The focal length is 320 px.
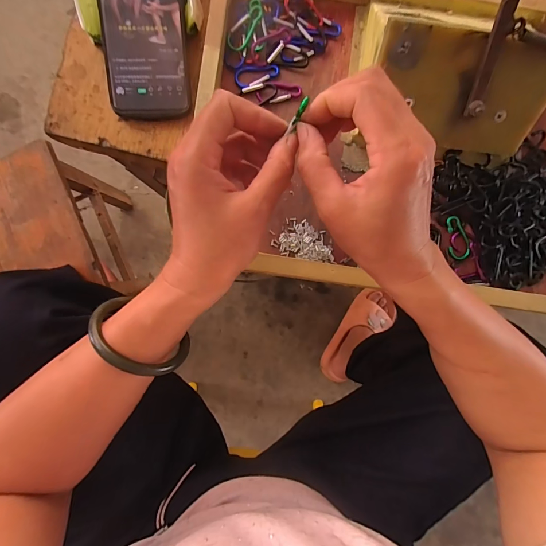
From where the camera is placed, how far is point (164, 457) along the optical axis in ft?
1.273

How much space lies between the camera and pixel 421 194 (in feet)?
0.620

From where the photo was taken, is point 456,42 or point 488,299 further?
point 488,299

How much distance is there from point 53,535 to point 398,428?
0.361 m

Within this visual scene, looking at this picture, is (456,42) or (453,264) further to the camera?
(453,264)

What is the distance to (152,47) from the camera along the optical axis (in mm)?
316

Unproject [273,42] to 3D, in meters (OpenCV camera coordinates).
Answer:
(0.001, -0.229, 0.323)

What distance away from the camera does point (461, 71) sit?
26.7 centimetres

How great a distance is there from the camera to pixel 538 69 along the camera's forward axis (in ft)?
0.849

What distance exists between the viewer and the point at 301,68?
331mm

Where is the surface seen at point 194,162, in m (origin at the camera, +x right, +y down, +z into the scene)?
(-0.045, -0.064, 0.186)

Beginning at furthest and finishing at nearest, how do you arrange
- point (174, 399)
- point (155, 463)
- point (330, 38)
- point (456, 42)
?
1. point (174, 399)
2. point (155, 463)
3. point (330, 38)
4. point (456, 42)

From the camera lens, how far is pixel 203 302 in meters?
0.215

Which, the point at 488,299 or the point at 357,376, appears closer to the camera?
the point at 488,299

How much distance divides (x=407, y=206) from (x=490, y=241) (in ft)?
0.595

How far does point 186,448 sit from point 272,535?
230 mm

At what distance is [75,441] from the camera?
0.222 metres

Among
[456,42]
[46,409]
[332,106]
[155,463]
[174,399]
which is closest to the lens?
[332,106]

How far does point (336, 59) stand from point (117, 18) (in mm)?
215

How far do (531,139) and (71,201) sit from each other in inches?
24.62

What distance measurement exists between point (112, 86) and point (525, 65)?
0.364 metres

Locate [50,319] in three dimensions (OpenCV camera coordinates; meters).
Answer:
(-0.190, 0.039, 0.278)

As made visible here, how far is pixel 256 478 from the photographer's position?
0.390 meters
